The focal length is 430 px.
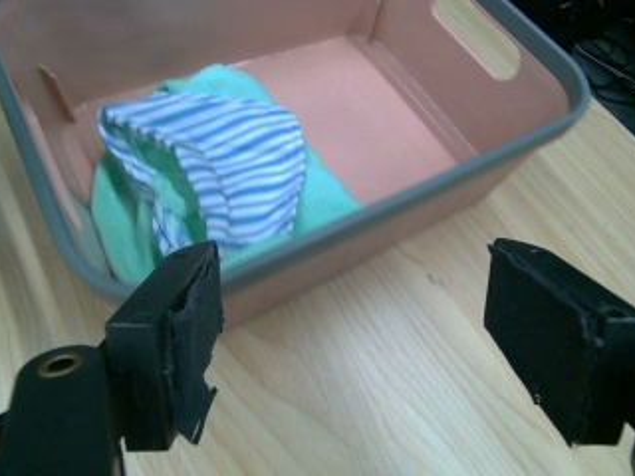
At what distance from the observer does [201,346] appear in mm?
81

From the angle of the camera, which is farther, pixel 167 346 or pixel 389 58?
pixel 389 58

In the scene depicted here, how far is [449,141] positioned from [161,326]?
283 millimetres

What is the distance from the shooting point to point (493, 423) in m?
0.23

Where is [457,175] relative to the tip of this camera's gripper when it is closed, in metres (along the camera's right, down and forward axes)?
(0.051, -0.033, 0.073)

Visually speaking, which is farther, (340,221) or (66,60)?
(66,60)

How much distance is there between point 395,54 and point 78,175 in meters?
0.25

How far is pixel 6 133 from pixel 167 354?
26.6 centimetres

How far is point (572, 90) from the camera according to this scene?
237 mm

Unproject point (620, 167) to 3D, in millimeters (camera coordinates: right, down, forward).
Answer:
(241, -56, 340)

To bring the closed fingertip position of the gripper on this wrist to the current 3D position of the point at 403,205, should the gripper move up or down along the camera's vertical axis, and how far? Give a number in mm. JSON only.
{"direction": "up", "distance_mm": 20}

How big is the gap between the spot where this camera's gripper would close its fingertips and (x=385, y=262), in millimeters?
153

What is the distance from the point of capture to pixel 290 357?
225 mm

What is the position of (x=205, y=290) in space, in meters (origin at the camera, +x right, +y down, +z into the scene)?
(-0.022, 0.010, 0.084)

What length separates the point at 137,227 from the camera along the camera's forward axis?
23.0 centimetres

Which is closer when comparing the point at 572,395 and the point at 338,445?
the point at 572,395

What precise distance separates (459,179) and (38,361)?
16.8 centimetres

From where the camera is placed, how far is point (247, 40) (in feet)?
1.00

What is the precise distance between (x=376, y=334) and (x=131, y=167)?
159 mm

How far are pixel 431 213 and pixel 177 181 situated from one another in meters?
0.14

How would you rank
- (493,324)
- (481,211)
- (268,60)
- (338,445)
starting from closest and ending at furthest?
(493,324) → (338,445) → (481,211) → (268,60)

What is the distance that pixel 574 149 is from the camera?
0.34 metres

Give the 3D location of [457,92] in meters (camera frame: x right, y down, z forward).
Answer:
(0.100, -0.104, 0.306)

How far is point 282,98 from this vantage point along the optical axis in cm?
30.6

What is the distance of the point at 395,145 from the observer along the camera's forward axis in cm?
30.1

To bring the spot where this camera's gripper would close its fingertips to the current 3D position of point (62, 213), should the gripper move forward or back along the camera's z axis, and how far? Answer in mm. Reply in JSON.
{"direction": "forward", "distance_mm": 36}

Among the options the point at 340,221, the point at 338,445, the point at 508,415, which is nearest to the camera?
the point at 340,221
